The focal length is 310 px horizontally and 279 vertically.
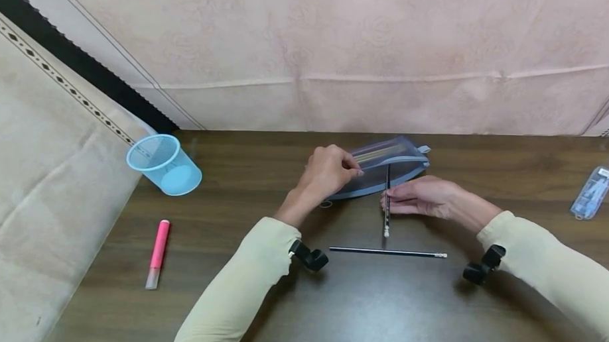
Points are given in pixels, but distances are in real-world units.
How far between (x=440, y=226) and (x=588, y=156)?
1.126ft

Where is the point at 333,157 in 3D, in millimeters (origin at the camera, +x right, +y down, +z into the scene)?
(43, -23, 475)

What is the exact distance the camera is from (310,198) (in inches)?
17.24

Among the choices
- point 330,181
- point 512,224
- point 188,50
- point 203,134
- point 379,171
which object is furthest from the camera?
point 203,134

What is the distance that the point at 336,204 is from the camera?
58.3 centimetres

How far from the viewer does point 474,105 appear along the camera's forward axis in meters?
0.552

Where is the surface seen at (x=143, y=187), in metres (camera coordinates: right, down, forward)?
(-0.326, 0.040, 0.687)

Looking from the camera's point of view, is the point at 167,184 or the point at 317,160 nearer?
the point at 317,160

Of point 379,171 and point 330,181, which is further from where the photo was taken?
point 379,171

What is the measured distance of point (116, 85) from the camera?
629mm

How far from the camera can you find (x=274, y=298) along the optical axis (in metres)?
0.481

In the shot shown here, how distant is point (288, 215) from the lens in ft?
1.412

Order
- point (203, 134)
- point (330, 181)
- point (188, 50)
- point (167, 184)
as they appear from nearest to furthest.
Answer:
1. point (330, 181)
2. point (188, 50)
3. point (167, 184)
4. point (203, 134)

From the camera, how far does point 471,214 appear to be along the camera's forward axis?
0.410m

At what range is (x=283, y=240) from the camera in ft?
1.330

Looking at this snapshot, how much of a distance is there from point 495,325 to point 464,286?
0.067 meters

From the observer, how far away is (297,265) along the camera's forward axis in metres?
0.511

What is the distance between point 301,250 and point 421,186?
207mm

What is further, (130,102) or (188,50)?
(130,102)

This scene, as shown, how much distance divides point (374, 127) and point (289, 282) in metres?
0.382

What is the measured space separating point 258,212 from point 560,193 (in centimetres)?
54.8

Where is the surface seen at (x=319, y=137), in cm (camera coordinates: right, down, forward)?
(3.5, -8.4, 71.4)

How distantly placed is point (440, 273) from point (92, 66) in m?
0.677
